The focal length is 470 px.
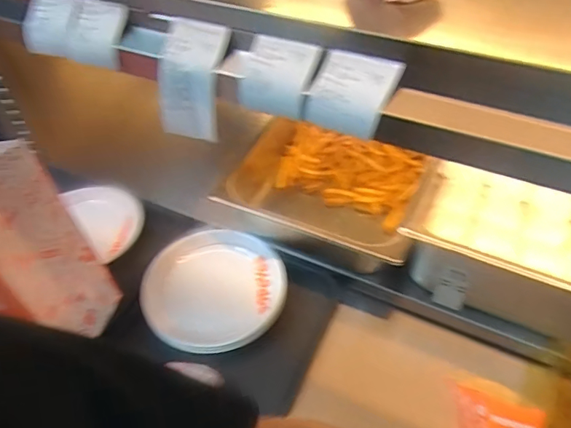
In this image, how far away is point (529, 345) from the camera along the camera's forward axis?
696mm

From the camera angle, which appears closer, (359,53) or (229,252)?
(359,53)

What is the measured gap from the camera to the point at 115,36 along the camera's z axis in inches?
25.77

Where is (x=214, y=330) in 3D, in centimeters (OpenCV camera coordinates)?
(-10.6, 17.3, 69.6)

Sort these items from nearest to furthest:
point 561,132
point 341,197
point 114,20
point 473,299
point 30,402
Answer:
point 30,402 < point 561,132 < point 114,20 < point 473,299 < point 341,197

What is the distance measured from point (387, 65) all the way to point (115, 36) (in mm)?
391

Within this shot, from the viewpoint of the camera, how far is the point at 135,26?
616mm

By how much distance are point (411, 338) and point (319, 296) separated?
16.7 centimetres

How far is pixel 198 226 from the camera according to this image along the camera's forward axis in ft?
2.898

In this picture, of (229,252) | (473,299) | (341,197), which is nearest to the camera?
(473,299)

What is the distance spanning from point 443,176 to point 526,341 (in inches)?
11.09

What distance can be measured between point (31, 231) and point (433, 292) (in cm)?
56.7

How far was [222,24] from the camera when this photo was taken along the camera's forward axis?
548 millimetres

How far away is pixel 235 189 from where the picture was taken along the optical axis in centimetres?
80.4

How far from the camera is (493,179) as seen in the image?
0.761 meters

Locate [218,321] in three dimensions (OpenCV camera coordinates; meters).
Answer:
(-0.101, 0.163, 0.711)

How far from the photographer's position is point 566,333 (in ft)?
2.170

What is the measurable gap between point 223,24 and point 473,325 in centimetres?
56.9

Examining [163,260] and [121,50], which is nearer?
[121,50]

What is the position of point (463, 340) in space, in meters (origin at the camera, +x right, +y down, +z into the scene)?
(0.282, 0.200, 0.742)

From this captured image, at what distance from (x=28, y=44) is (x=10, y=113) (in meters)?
0.238

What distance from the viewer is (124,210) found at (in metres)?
0.891

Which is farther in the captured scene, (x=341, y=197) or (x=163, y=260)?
(x=341, y=197)
